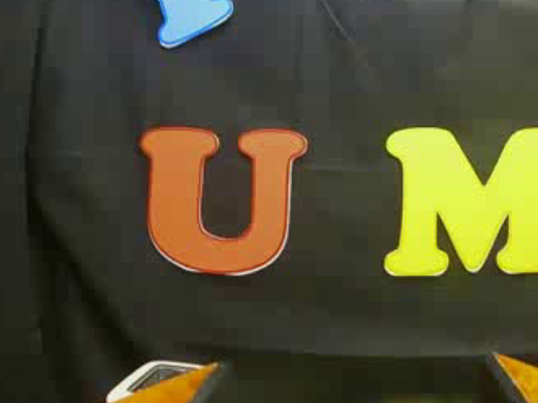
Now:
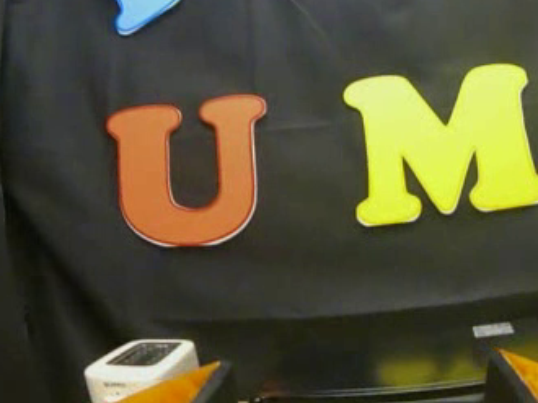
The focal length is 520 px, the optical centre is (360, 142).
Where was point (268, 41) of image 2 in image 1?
[315, 75]
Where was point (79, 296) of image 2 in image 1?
[97, 309]
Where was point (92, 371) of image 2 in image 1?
[114, 396]
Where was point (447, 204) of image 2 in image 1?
[474, 263]
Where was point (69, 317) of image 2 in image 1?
[85, 329]
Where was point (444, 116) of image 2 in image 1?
[483, 176]
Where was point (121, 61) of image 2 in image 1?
[160, 75]
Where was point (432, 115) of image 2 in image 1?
[472, 173]
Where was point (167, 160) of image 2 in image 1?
[200, 186]
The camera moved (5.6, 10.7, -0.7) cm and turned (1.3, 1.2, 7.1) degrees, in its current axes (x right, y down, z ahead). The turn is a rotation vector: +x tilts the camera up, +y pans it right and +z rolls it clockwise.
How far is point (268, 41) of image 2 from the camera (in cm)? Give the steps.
In image 1: (315, 75)
Lens distortion: too large to triangulate
Depth ≈ 93.1 cm
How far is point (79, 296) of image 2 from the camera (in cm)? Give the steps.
In image 1: (97, 309)
Lens distortion: too large to triangulate
Depth ≈ 85.2 cm
